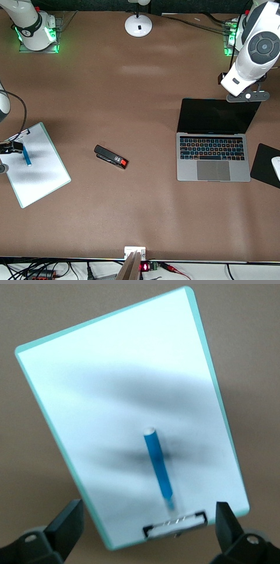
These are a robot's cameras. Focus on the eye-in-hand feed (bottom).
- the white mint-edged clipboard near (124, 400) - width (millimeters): 222
